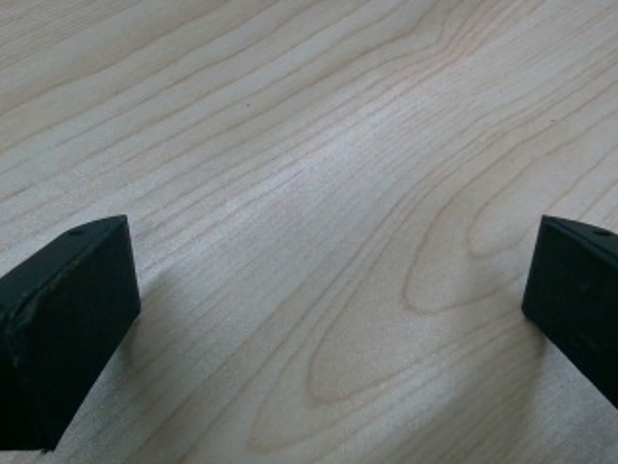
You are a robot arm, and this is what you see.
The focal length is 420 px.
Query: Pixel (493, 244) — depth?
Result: 11.6 centimetres
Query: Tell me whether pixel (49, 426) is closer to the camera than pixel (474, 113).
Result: Yep
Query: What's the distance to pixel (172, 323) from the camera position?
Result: 10.2 centimetres
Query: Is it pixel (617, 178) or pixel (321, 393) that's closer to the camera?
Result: Pixel (321, 393)
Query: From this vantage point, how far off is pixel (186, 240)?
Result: 11.2 centimetres
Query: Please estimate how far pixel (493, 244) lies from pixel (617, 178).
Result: 4.7 centimetres
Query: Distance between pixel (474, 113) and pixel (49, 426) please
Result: 13.6 centimetres
